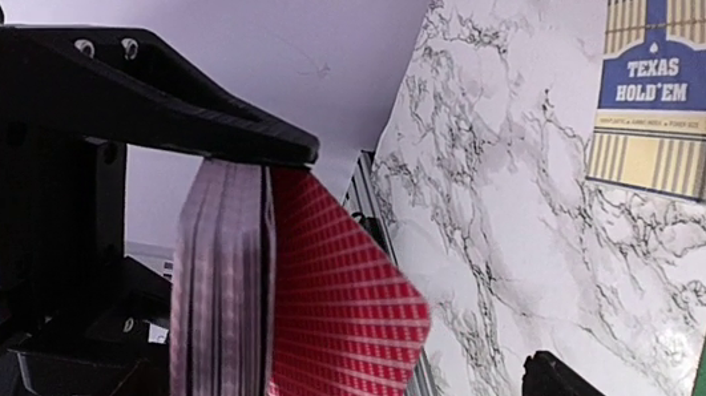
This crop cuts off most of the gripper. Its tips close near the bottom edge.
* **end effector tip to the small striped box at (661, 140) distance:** 15 cm
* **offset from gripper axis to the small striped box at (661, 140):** 13 cm right; 3 cm up
